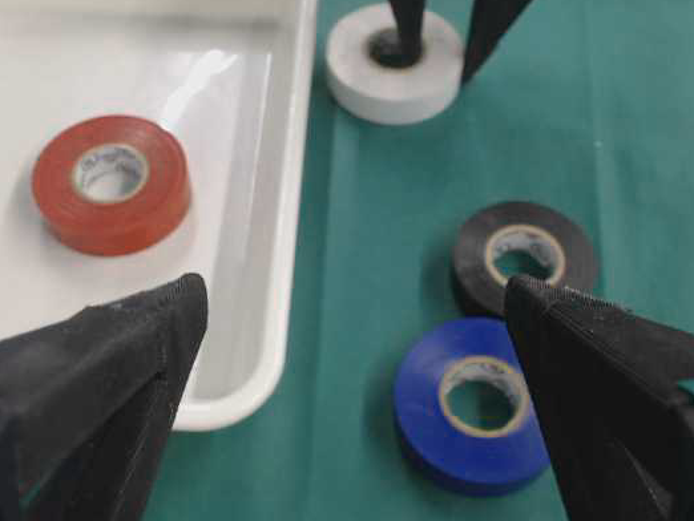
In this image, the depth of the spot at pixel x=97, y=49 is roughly 48 centimetres.
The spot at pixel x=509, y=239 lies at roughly 40 centimetres from the camera.
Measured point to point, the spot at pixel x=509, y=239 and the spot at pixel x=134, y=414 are 29 centimetres apart.
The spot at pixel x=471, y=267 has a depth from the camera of 39 centimetres.
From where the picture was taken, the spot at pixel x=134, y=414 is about 14 centimetres away.
